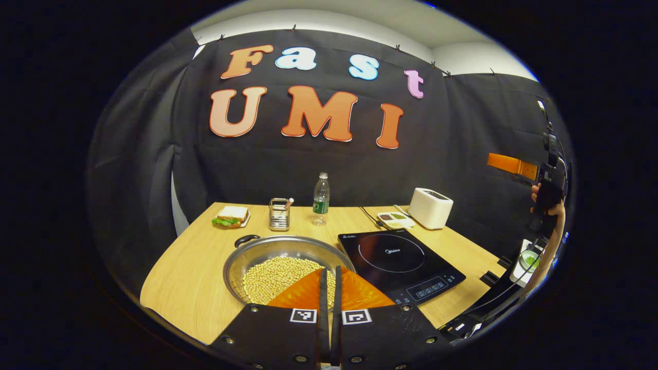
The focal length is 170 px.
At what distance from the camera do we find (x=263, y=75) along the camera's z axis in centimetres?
63.8

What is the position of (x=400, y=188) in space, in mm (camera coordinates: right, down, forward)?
(489, 12, 1038)

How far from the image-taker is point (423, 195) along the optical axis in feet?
2.282

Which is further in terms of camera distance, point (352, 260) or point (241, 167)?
point (241, 167)

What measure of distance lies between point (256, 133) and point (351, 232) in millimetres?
720

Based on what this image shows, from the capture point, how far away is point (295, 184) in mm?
908

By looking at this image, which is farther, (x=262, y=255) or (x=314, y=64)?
(x=314, y=64)

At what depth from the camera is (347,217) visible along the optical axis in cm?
76.6

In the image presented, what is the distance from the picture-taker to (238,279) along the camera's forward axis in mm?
265

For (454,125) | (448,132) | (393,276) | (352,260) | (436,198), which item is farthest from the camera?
(448,132)

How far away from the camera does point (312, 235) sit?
59.1 centimetres

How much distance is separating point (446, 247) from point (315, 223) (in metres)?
0.570

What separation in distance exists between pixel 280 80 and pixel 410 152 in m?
0.930

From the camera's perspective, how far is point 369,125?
85.0 centimetres

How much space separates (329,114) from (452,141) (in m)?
0.809

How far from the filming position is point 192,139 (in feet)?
2.173

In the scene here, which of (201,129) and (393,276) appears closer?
(393,276)

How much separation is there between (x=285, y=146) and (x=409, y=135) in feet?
2.485

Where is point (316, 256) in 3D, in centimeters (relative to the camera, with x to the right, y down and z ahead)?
(-3.0, 20.5, 39.3)

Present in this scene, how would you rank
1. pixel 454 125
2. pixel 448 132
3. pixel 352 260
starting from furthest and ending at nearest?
1. pixel 448 132
2. pixel 454 125
3. pixel 352 260

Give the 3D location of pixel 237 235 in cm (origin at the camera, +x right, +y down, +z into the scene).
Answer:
(-32.7, 19.8, 50.6)

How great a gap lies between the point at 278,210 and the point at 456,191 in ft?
3.357

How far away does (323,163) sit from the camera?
2.927 feet
